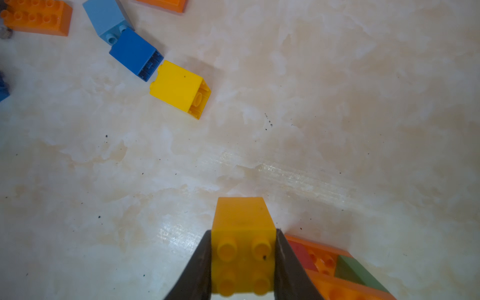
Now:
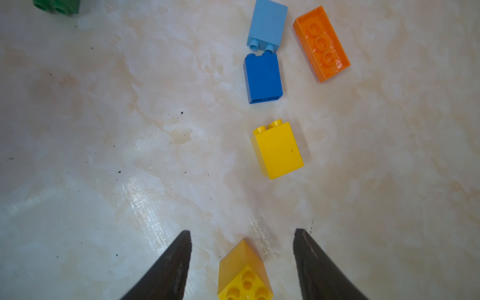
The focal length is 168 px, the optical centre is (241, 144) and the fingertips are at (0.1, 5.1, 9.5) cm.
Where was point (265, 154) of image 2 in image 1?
[170, 98]
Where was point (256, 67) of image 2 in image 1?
[120, 49]
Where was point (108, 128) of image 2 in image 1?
[68, 194]
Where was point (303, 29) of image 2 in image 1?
out of view
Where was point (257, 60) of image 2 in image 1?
[117, 44]
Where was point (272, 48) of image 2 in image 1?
[124, 26]
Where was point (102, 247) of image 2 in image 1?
[130, 279]
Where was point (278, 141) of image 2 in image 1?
[169, 80]
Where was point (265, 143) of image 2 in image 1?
[161, 92]
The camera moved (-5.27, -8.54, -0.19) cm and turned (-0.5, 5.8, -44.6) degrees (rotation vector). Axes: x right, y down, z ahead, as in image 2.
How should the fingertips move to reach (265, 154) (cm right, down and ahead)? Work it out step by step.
Match in image 1: (170, 98)
Lens distortion: small
Without the rotation = (170, 98) rotated by (0.5, -5.8, 44.6) degrees = (207, 50)
Disparity in y = 50 − 154 = -104 px
Pixels from centre = 50 − 144 = -94 px
Depth = (focal length × move down − pixels from centre × move ahead) / disparity = (168 × (-8.54) − (-94) × (-0.19)) / (-104) = (-1434.72 − 17.86) / (-104) = -1452.58 / (-104) = 14.0 cm
Right of the camera ≈ 2.1 cm
Down from the camera ≈ 0.7 cm
Offset = (right, down, depth) − fingertips = (2.1, 0.7, 14.0) − (0.1, 5.1, 9.5) = (2.0, -4.4, 4.5) cm
Between the fingers? no
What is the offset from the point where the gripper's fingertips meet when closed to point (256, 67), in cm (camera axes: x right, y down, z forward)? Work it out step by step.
Match in image 1: (120, 49)
Lens distortion: small
Without the rotation = (120, 49) rotated by (0.5, -5.8, 44.6) degrees = (205, -26)
Disparity in y = -26 − 67 = -93 px
Pixels from centre = -26 − 144 = -170 px
Depth = (focal length × move down − pixels from centre × move ahead) / disparity = (168 × (-8.54) − (-170) × (-0.19)) / (-93) = (-1434.72 − 32.3) / (-93) = -1467.02 / (-93) = 15.8 cm
Right of the camera ≈ 1.5 cm
Down from the camera ≈ -6.7 cm
Offset = (right, down, depth) − fingertips = (1.5, -6.7, 15.8) − (0.1, 5.1, 9.5) = (1.4, -11.8, 6.3) cm
Between the fingers? no
